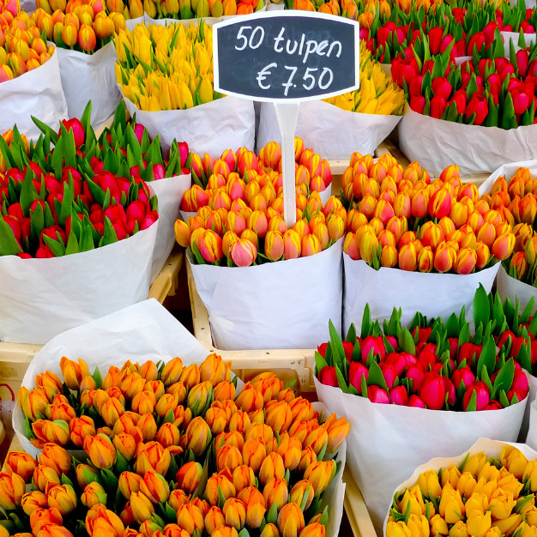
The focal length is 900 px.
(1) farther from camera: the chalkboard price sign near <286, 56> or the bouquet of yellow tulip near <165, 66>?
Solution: bouquet of yellow tulip
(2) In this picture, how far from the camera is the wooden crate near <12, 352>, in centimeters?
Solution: 122.9
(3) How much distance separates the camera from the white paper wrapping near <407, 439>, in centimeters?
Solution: 107.7
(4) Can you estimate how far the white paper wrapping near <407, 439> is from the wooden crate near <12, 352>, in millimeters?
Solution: 550
